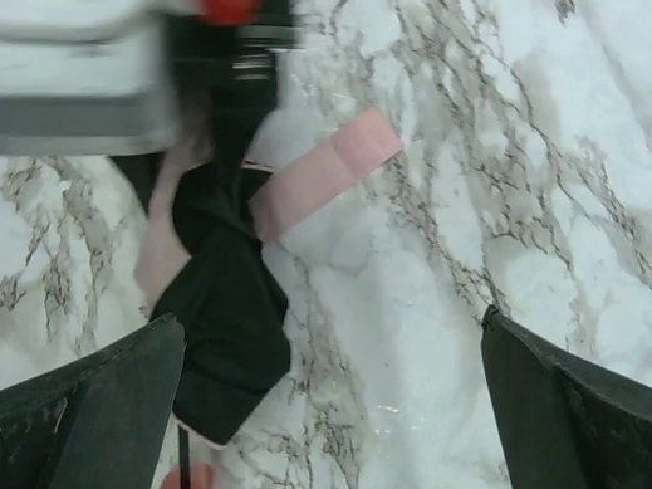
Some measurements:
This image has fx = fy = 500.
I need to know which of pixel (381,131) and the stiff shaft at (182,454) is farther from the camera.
Pixel (381,131).

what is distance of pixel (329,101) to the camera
29.0 centimetres.

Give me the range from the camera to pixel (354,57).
29.2 centimetres.

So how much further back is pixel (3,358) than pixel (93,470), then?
17.3 centimetres.

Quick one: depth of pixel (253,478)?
26.9 centimetres.

